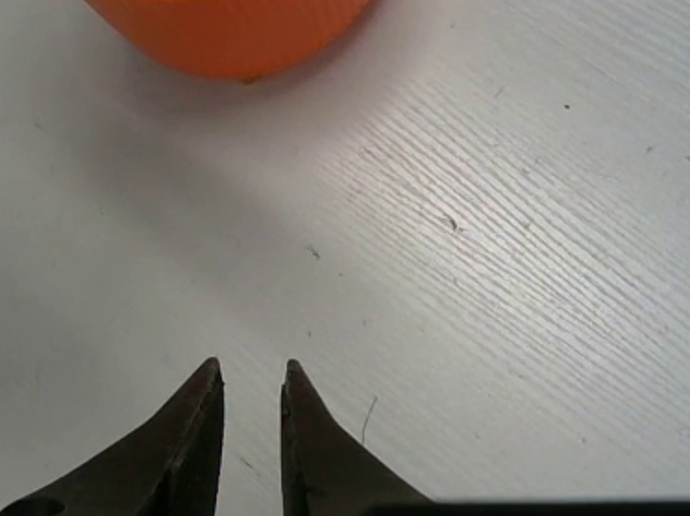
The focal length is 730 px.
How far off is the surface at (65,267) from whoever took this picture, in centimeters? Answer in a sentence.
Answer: The surface at (65,267) has a depth from the camera of 34.5cm.
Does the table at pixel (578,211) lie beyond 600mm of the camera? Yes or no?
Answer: no
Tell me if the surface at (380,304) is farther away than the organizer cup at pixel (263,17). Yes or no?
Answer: yes
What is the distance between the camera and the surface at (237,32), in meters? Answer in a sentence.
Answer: From the viewpoint of this photo, the surface at (237,32) is 0.274m away.
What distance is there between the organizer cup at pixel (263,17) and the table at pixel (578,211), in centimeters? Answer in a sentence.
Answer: Measured point to point, the organizer cup at pixel (263,17) and the table at pixel (578,211) are 14.9cm apart.
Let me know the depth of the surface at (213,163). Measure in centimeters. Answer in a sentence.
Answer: The range from the camera to the surface at (213,163) is 34.2cm.
